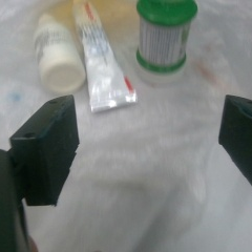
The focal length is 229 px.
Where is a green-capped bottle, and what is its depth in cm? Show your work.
Position in the image: (162, 34)
Edge pixels: (140, 36), (188, 36)
Apparent size = 188 - 140 = 48 px
Actual size: about 3.3 cm
Distance = focal length * actual size / apparent size = 229 * 3.3 / 48 = 15.7 cm
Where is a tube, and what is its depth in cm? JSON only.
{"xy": [104, 63], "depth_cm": 18.0}
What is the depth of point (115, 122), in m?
0.16
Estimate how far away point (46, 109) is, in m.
0.09
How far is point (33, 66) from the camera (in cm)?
18.7
